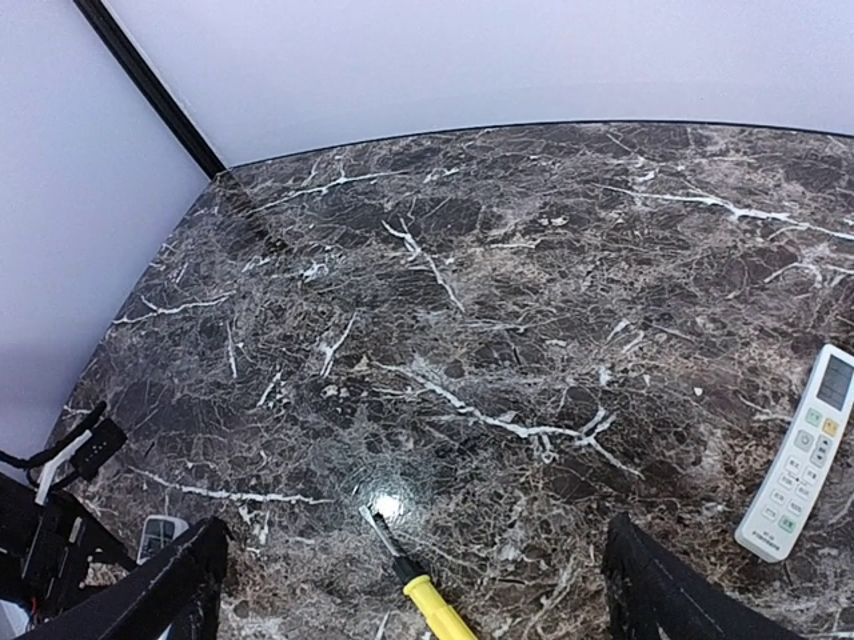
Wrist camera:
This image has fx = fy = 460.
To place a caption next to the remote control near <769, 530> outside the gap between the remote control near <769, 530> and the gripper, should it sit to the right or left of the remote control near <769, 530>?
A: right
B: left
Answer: A: right
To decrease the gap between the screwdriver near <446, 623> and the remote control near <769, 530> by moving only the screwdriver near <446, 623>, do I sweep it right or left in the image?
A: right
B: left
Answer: A: right
